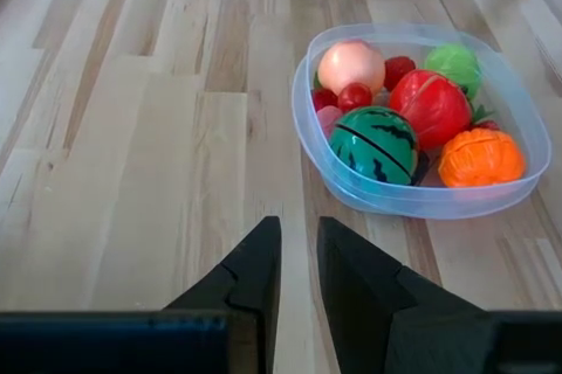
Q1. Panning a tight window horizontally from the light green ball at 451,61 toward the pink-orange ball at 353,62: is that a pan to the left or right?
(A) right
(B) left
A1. B

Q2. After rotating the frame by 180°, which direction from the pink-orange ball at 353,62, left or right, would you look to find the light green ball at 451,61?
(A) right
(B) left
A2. B

